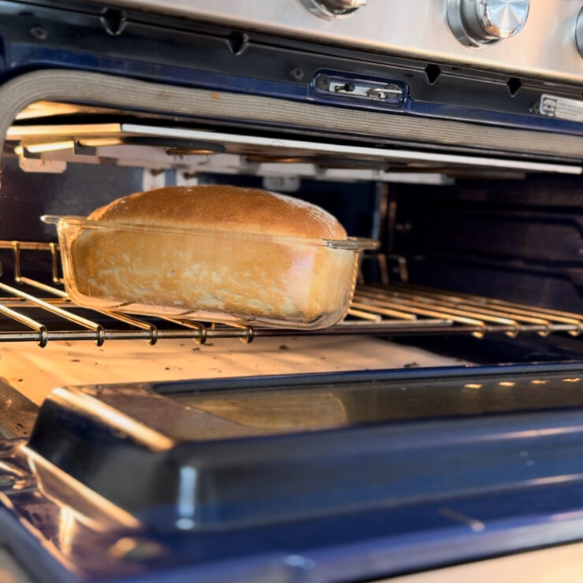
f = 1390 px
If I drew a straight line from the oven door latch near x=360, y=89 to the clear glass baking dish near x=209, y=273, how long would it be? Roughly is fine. 8 inches or so.
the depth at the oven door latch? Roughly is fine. It's roughly 38 inches from the lens.
